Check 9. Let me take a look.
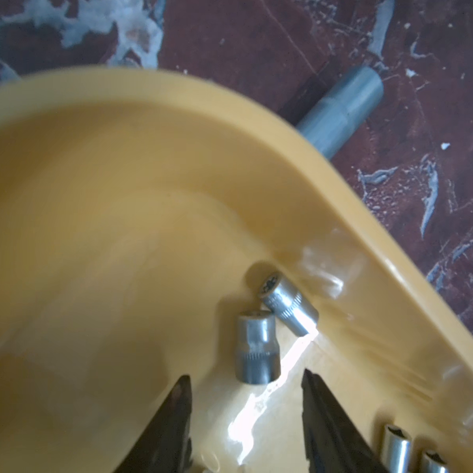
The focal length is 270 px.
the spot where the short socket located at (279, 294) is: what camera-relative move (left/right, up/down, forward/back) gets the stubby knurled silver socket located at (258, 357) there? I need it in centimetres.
right 0.8 cm / up 2.1 cm / forward 0.5 cm
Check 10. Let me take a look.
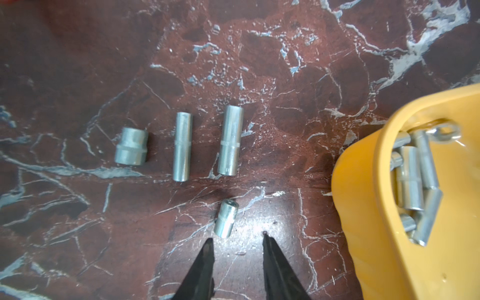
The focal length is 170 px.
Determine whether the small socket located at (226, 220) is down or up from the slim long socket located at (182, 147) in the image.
down
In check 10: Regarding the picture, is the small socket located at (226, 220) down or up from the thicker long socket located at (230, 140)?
down
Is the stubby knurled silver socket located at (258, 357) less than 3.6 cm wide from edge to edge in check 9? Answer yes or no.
yes
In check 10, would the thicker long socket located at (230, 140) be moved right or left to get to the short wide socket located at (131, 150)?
left
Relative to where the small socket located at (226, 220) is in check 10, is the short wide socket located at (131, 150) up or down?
up
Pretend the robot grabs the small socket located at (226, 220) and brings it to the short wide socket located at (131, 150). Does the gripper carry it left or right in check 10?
left
